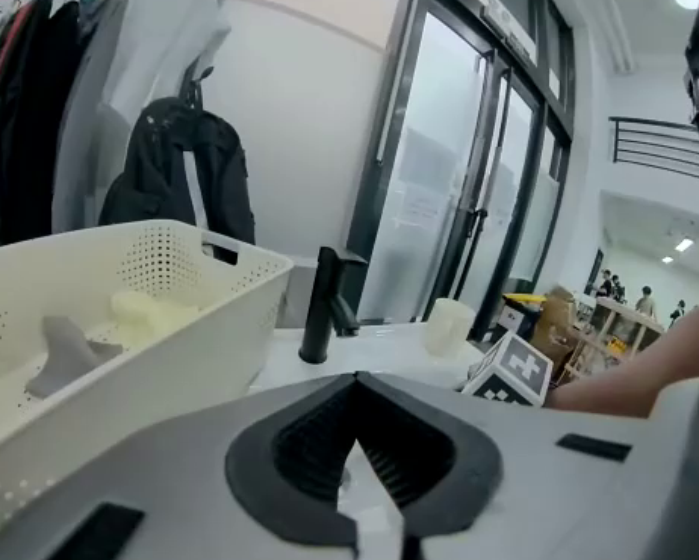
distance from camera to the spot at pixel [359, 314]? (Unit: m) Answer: about 1.41 metres
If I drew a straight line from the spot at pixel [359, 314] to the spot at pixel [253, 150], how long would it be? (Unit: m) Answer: about 1.06 metres
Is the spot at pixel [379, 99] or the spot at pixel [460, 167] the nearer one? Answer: the spot at pixel [379, 99]
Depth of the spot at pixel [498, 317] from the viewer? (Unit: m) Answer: about 2.13 metres
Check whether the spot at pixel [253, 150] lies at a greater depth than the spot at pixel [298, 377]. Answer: yes
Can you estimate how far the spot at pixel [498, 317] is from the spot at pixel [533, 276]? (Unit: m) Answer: about 0.92 metres
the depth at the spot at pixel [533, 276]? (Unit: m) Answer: about 2.43 metres
